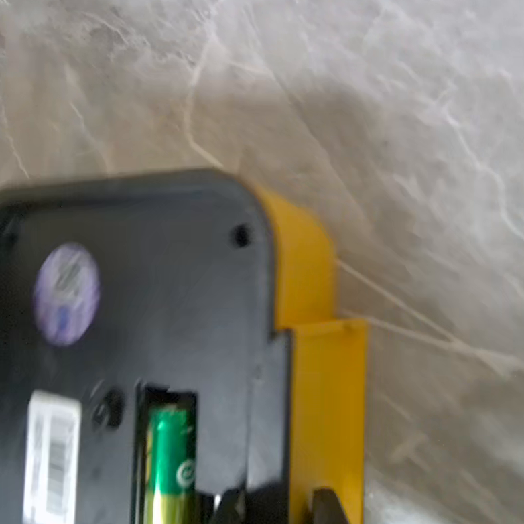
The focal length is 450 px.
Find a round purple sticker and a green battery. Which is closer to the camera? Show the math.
Round purple sticker: pixel (64, 294), depth ≈ 11.9 cm
Green battery: pixel (171, 514), depth ≈ 9.9 cm
Depths: 9.9 < 11.9
Closer to the camera: green battery
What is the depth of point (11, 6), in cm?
19.5
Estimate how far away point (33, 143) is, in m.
0.185
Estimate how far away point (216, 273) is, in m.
0.099
